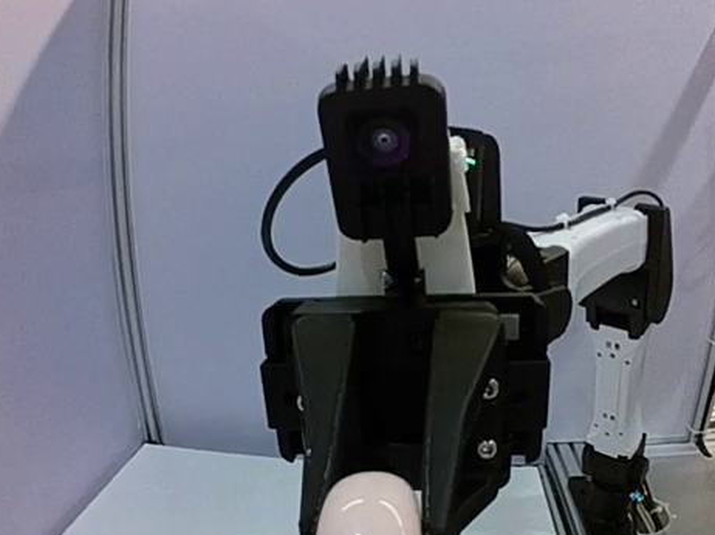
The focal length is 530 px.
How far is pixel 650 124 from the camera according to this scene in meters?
0.716

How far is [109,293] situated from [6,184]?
0.300 m

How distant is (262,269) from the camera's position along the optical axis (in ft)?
2.800

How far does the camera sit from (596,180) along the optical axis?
0.748 meters

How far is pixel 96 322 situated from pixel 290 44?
0.544 meters

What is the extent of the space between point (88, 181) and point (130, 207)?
10.5cm

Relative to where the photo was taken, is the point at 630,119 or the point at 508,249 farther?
the point at 630,119

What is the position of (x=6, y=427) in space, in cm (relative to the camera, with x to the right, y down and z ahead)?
(-46.0, 19.8, 56.0)

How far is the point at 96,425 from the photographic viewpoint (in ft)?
2.544

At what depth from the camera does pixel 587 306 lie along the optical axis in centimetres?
50.9

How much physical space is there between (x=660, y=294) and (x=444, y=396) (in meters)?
0.416

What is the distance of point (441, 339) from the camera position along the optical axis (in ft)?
0.499

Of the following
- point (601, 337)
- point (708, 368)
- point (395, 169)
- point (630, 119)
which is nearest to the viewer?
point (395, 169)

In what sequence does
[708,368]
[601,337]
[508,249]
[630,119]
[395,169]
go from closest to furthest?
1. [395,169]
2. [508,249]
3. [601,337]
4. [630,119]
5. [708,368]

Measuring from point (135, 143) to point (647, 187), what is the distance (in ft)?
2.784

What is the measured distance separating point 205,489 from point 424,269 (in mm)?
721

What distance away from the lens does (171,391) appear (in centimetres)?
92.9

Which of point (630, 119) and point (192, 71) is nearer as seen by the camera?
point (630, 119)

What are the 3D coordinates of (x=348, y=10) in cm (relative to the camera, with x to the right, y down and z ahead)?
(-1.8, -39.8, 74.9)

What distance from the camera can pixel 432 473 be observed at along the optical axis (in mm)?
115

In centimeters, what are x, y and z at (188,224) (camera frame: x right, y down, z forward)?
(-28.5, -7.3, 85.7)

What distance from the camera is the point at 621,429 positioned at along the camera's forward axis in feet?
1.786

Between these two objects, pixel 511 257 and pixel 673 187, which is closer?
pixel 511 257
